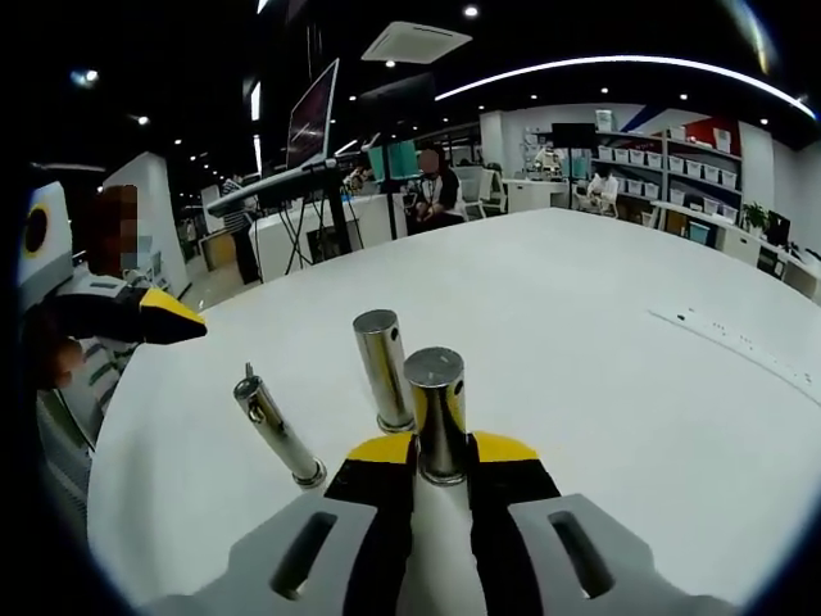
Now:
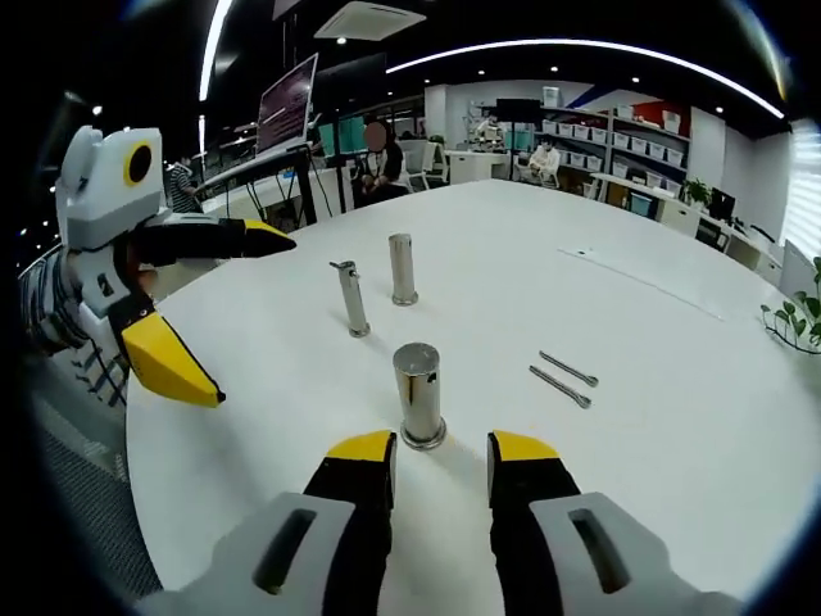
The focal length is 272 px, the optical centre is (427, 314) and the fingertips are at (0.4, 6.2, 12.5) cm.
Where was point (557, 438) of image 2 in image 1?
out of view
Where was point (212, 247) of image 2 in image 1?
[113, 325]
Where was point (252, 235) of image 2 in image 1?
[148, 314]
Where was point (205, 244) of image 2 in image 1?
[107, 321]
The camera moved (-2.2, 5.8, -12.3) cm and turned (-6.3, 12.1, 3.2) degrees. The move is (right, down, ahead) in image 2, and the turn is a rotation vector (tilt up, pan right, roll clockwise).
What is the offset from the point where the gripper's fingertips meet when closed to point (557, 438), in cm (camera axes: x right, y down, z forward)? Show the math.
In image 1: out of view, so can't triangulate
Depth ≈ 13.7 cm
Right of the camera ≈ 7.7 cm
Down from the camera ≈ 7.4 cm
From the fingertips = (right, down, depth) − fingertips = (7.7, 7.4, 13.7) − (0.4, 6.2, 12.5) = (7.3, 1.2, 1.2) cm
Would closing now pinch that exact spot? no
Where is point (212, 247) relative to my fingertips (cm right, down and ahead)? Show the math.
In image 1: (113, 325)
Lens distortion: too large to triangulate
Depth ≈ 15.1 cm
Right of the camera ≈ -16.1 cm
Down from the camera ≈ -5.0 cm
From the fingertips = (right, down, depth) − fingertips = (-16.1, -5.0, 15.1) − (0.4, 6.2, 12.5) = (-16.5, -11.2, 2.6) cm
Would closing now pinch that exact spot? no
